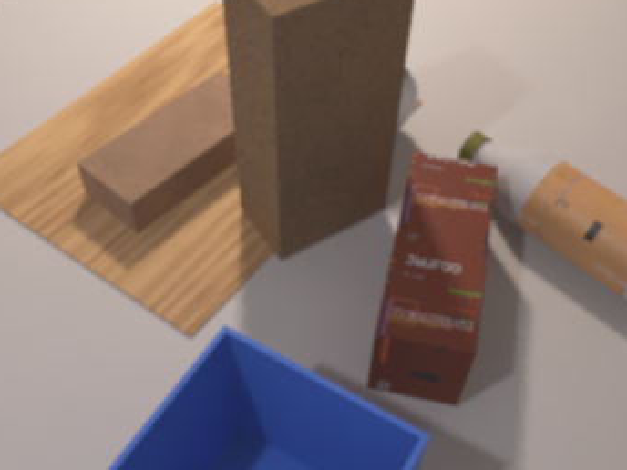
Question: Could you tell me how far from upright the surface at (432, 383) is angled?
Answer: Approx. 0 deg

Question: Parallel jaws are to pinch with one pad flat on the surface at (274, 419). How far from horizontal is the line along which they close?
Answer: Approx. 0 deg

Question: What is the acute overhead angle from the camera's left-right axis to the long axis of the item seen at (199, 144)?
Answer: Approx. 48 deg

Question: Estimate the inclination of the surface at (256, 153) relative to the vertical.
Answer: Approx. 0 deg

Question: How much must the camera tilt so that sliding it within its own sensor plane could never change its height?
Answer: Approx. 39 deg

